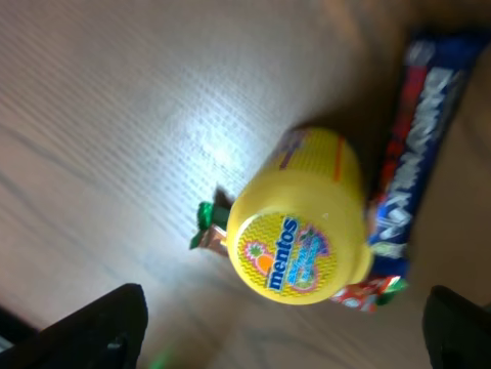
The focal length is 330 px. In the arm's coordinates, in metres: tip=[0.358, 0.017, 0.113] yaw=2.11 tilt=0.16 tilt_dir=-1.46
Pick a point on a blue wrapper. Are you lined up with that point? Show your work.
Blue wrapper: pixel (441, 54)
Where the gripper would land: (291, 245)
Error right in the image: about 0.061 m
Error up in the image: about 0.065 m
Image right, in the arm's axes = (cos(yaw), sin(yaw)) = (cos(2.11), sin(2.11)) = (-0.513, 0.858)
Image up, in the arm's axes = (-sin(yaw), cos(yaw)) = (-0.858, -0.513)
Move = error right * image right + error up * image up = 0.061 * (-0.513, 0.858) + 0.065 * (-0.858, -0.513) = (-0.087, 0.019) m
Target = tip + move = (0.358, 0.017) + (-0.087, 0.019) = (0.271, 0.036) m
Length of the move = sqrt((-0.087)^2 + 0.019^2) = 0.089 m
Lined up (within 0.02 m)? 0.089 >= 0.02, so no
